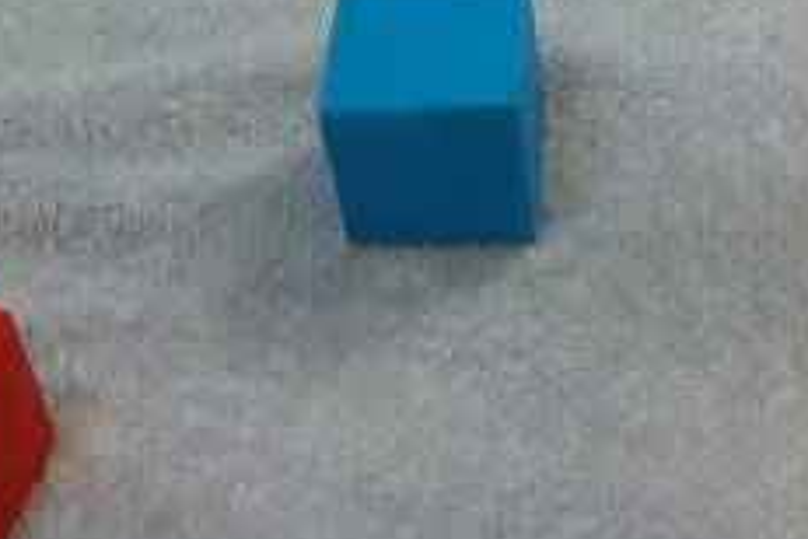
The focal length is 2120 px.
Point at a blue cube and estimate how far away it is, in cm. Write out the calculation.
Pixel: (428, 113)
Opposite edges: (320, 108), (540, 108)
Size in pixels = 540 - 320 = 220 px
True size ≈ 4.3 cm
Depth = focal length · true size / size in pixels = 2120 · 4.3 / 220 = 41.4 cm
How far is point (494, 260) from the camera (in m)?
0.431
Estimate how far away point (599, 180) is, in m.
0.442
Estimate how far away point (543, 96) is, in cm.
45.8
